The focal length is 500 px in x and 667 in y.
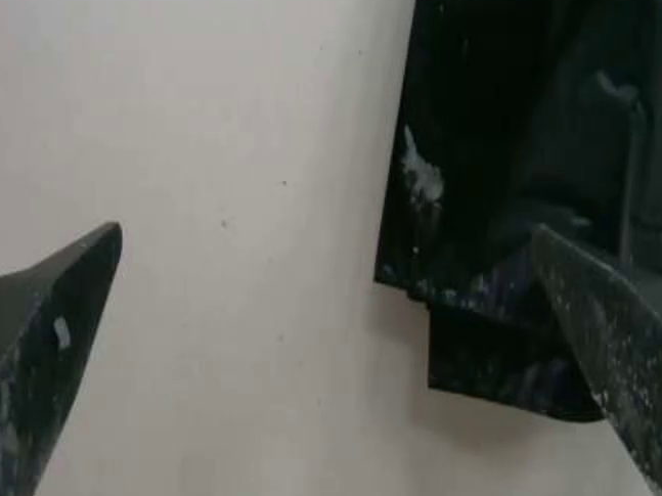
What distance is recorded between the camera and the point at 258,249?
1.789ft

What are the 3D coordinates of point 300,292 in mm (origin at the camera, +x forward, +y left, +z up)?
(560, 36, -38)

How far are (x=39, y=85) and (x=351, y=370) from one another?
411 millimetres

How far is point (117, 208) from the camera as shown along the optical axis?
1.715 feet

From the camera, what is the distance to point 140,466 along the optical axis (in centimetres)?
59.0

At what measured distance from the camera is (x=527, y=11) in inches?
16.71

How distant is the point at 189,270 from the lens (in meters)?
0.544

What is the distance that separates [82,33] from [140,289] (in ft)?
0.695

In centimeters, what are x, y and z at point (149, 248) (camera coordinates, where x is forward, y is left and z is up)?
(53.5, 20.0, 0.0)

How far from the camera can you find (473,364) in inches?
19.57

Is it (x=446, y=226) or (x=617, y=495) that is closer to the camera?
(x=446, y=226)

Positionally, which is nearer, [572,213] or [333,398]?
[572,213]

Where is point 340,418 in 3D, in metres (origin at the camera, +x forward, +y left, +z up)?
(0.597, -0.009, -0.152)

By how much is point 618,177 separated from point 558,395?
0.491 ft

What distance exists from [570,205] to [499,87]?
0.314 ft

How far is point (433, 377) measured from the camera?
0.510 metres

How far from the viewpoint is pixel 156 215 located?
52.8 cm

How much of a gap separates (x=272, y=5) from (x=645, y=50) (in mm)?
324

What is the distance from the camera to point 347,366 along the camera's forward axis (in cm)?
58.4

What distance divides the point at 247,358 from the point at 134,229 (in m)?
0.166

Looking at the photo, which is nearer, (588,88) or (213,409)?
(588,88)
